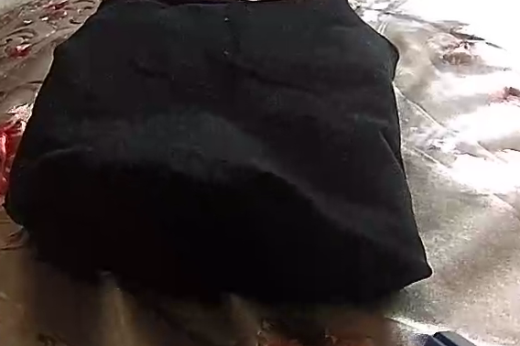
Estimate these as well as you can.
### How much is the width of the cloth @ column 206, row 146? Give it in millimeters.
About 194 mm across.

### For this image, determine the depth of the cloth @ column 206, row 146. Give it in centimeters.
I'd estimate 31.6 cm.

